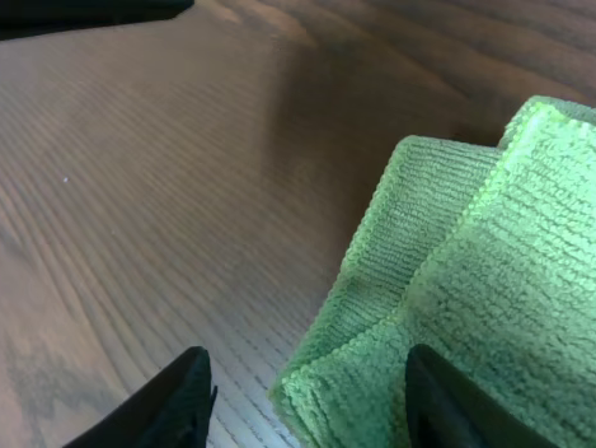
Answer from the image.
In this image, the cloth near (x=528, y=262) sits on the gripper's right.
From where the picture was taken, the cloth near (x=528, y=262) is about 4 inches away.
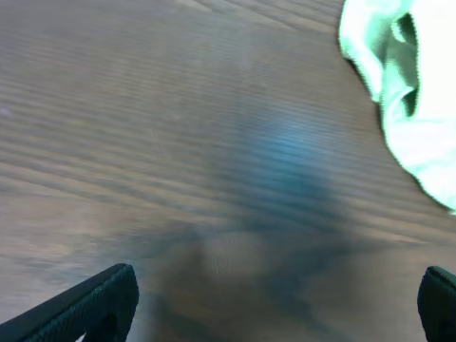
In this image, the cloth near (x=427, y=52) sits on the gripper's right.
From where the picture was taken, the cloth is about 9 inches away.
